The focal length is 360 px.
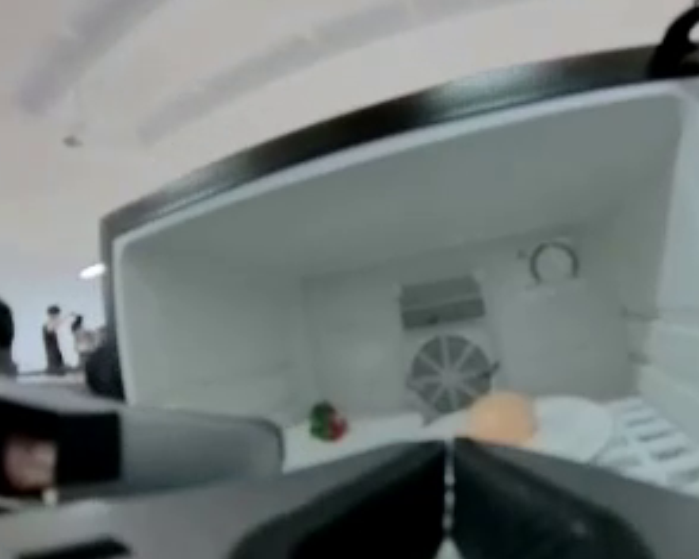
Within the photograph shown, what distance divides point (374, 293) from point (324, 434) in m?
0.151

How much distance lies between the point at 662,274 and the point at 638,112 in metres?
0.107

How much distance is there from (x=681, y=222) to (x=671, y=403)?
0.431 feet

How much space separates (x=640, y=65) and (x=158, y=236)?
0.971 ft

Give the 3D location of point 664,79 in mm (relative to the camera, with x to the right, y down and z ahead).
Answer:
(134, -91, 105)

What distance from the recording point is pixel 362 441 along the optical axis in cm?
30.7

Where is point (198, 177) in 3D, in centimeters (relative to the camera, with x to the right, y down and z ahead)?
(-9.3, -6.0, 21.4)

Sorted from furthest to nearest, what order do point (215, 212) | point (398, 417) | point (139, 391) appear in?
point (398, 417)
point (139, 391)
point (215, 212)

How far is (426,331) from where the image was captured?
0.356 m

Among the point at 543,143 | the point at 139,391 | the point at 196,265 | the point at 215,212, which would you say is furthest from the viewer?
the point at 196,265

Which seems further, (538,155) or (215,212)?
(215,212)

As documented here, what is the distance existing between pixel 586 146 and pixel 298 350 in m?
0.351

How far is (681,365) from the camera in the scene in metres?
0.154

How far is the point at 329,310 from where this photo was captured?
0.409 meters

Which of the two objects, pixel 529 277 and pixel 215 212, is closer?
pixel 215 212

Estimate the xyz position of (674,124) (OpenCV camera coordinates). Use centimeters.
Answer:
(14.7, -7.4, 11.3)

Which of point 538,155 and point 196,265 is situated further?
point 196,265

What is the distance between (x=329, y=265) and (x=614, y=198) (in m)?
0.270

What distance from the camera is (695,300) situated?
0.426 feet

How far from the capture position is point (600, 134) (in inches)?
5.38

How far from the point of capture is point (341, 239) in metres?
0.284

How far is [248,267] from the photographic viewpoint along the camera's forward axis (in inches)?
13.40

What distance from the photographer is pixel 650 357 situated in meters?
0.203
